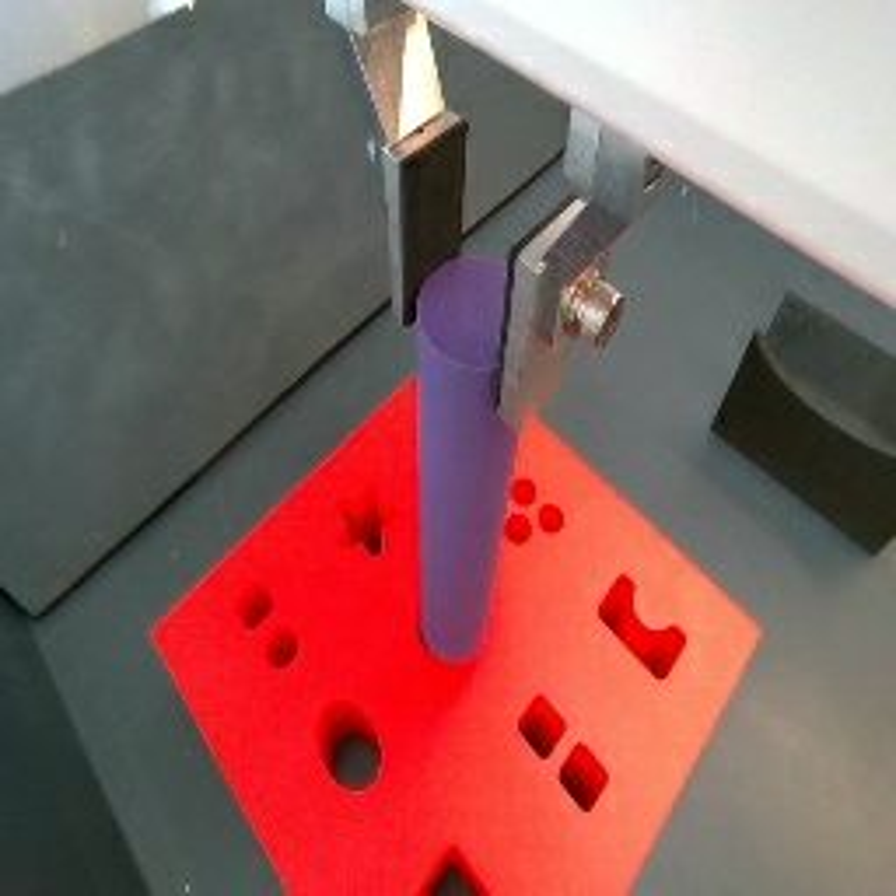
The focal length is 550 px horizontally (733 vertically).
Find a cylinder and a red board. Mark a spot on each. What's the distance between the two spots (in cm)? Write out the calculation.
Cylinder: pixel (467, 456), depth ~ 17.1 cm
Red board: pixel (551, 761), depth ~ 25.6 cm
Gap in the image plane ~ 11.7 cm
Depth gap = 25.6 - 17.1 = 8.5 cm
Total distance = sqrt(gap in the image plane**2 + depth gap**2) = sqrt(11.7**2 + 8.5**2) = 14.5 cm
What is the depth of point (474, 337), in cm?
15.0
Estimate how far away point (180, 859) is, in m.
0.284
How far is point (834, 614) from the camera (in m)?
0.342
